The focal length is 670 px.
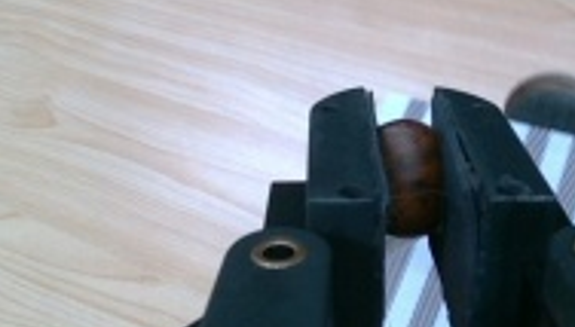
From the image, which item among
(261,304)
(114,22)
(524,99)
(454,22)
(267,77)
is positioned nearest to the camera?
(261,304)

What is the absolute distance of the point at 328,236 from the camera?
77 mm

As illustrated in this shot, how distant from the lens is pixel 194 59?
43.9 centimetres

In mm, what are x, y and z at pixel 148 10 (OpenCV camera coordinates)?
(-98, -110, 475)

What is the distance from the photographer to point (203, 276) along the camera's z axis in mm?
362

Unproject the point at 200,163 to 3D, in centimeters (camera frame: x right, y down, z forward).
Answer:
(-5.0, -0.1, 39.7)

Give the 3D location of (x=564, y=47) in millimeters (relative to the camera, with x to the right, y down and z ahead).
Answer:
(155, -65, 356)

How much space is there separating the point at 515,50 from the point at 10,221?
317mm

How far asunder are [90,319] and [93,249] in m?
0.040

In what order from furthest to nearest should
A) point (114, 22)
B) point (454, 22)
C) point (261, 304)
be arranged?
point (114, 22) → point (454, 22) → point (261, 304)

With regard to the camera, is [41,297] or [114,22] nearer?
[41,297]

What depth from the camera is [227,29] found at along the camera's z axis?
443 millimetres

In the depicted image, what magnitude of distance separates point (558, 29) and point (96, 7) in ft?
1.063

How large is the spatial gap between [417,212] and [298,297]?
0.035 m

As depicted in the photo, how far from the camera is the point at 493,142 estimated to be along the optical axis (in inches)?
3.47

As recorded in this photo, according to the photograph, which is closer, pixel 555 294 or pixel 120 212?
pixel 555 294

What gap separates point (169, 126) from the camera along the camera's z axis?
0.418 meters

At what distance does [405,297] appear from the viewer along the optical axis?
0.321m

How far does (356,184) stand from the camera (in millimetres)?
79

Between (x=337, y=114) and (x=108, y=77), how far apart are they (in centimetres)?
38.0

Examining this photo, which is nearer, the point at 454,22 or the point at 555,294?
the point at 555,294

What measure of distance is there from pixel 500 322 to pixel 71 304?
1.103 ft

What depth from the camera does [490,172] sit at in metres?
0.080
